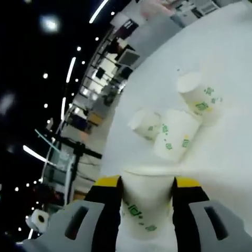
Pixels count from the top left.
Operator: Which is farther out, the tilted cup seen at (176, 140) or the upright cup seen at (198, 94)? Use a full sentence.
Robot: Looking at the tilted cup seen at (176, 140) and the upright cup seen at (198, 94), the one further back is the tilted cup.
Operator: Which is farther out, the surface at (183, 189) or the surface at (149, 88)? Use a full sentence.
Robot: Looking at the surface at (183, 189) and the surface at (149, 88), the one further back is the surface at (149, 88).
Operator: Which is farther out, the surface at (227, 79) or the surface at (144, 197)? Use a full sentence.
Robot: Looking at the surface at (227, 79) and the surface at (144, 197), the one further back is the surface at (227, 79).
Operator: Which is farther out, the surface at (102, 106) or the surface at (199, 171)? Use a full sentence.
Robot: Looking at the surface at (102, 106) and the surface at (199, 171), the one further back is the surface at (102, 106).
